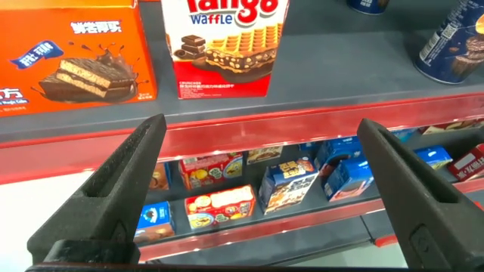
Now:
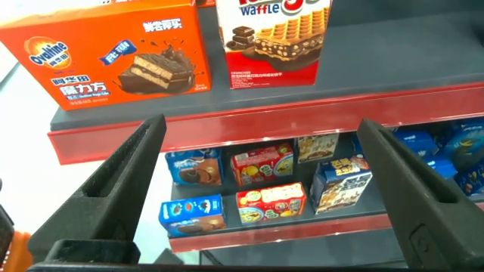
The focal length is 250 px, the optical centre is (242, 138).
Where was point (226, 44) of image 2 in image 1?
[174, 53]
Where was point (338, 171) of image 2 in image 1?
[286, 174]
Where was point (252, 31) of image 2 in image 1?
[203, 41]
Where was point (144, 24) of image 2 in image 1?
[73, 24]
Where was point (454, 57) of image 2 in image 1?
[386, 74]
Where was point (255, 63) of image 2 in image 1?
[206, 74]
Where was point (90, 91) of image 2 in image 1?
[1, 98]
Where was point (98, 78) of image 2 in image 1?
[11, 84]
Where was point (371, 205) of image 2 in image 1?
[315, 203]
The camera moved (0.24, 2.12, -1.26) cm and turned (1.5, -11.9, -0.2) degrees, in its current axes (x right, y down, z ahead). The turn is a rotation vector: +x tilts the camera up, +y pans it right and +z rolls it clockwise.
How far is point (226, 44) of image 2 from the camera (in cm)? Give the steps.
In image 1: (174, 53)
Lens distortion: small
Corrected for the turn = (174, 53) rotated by (-1.5, 11.9, 0.2) degrees = (228, 63)
Disparity in y = 63 − 44 = 19 px
Pixels from centre = 63 − 138 = -75 px
Depth = (focal length × move down − pixels from centre × move ahead) / disparity = (250 × 2.12 − (-75) × (-1.26)) / 19 = (530 − 94.5) / 19 = 435.5 / 19 = 22.9 cm
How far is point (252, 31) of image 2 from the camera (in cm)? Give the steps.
In image 1: (203, 41)
Lens distortion: small
Corrected for the turn = (203, 41) rotated by (-1.5, 11.9, 0.2) degrees = (256, 49)
Disparity in y = 49 − 31 = 18 px
Pixels from centre = 49 − 138 = -89 px
Depth = (focal length × move down − pixels from centre × move ahead) / disparity = (250 × 2.12 − (-89) × (-1.26)) / 18 = (530 − 112.14) / 18 = 417.86 / 18 = 23.2 cm
